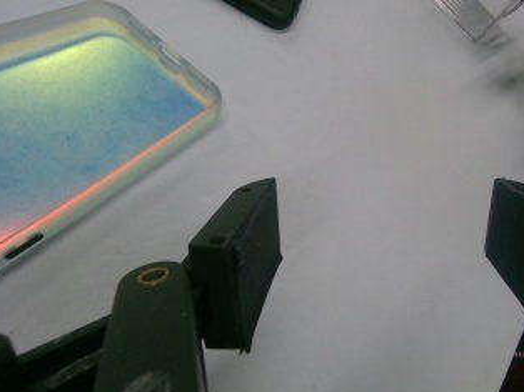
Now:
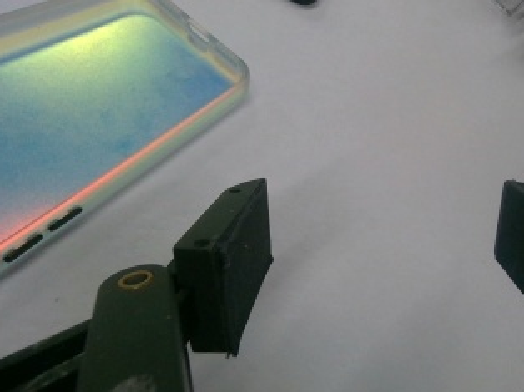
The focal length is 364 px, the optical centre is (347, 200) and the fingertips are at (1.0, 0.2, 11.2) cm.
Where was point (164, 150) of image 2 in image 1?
[133, 174]
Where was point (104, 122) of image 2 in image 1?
[69, 145]
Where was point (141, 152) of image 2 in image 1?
[108, 176]
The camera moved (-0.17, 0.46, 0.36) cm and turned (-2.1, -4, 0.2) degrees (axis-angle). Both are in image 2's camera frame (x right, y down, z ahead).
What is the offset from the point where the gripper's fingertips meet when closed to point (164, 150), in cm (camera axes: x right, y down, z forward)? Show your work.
In image 1: (133, 174)
Lens distortion: small
Corrected for the turn = (133, 174) rotated by (2.1, 4, -0.2) degrees = (165, 162)
Parallax in y = 162 - 150 = 12 px
Pixels from centre = 162 - 200 = -38 px
Depth = (focal length * move down - pixels from centre * move ahead) / parallax = (364 * 0.46 - (-38) * 0.36) / 12 = (167.44 - (-13.68)) / 12 = 181.12 / 12 = 15.1 cm
Right of the camera = (x - centre x) * depth / focal length = (164 - 347) * 15.1 / 364 = -7.6 cm
Down from the camera = (y - centre y) * depth / focal length = (150 - 200) * 15.1 / 364 = -2.1 cm
From the fingertips = (right, down, depth) - fingertips = (-7.6, -2.1, 15.1) - (1.0, 0.2, 11.2) = (-8.6, -2.3, 3.9) cm
Would the fingertips close on that exact spot? no
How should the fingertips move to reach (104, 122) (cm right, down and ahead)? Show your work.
In image 1: (69, 145)
Lens distortion: small
Corrected for the turn = (69, 145) rotated by (2.1, 4, -0.2) degrees = (106, 135)
Parallax in y = 135 - 122 = 13 px
Pixels from centre = 135 - 200 = -65 px
Depth = (focal length * move down - pixels from centre * move ahead) / parallax = (364 * 0.46 - (-65) * 0.36) / 13 = (167.44 - (-23.4)) / 13 = 190.84 / 13 = 14.7 cm
Right of the camera ~ -10.0 cm
Down from the camera ~ -3.2 cm
From the fingertips = (right, down, depth) - fingertips = (-10.0, -3.2, 14.7) - (1.0, 0.2, 11.2) = (-11.0, -3.4, 3.5) cm
Would the fingertips close on that exact spot? no
